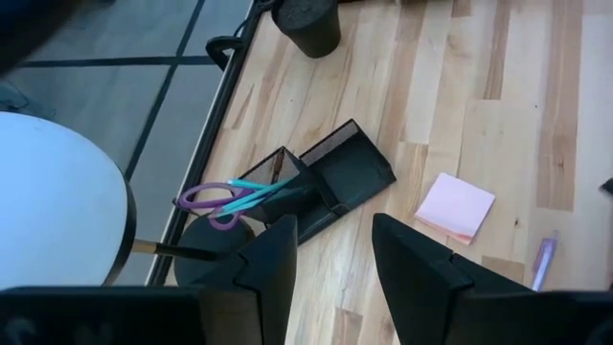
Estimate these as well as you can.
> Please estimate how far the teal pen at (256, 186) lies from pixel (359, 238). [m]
That's roughly 0.17 m.
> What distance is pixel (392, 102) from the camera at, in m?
About 0.51 m.
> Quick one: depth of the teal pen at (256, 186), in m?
Depth: 0.42 m.
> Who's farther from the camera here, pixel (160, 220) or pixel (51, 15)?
Pixel (51, 15), by depth.
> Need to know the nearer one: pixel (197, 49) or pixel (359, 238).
Pixel (359, 238), I think.
